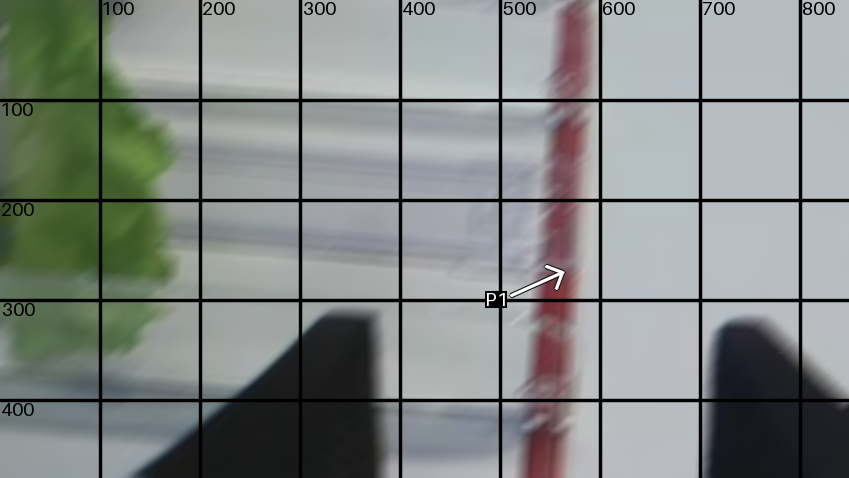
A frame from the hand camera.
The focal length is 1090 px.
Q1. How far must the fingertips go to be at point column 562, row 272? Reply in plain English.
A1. Something like 8.1 inches.

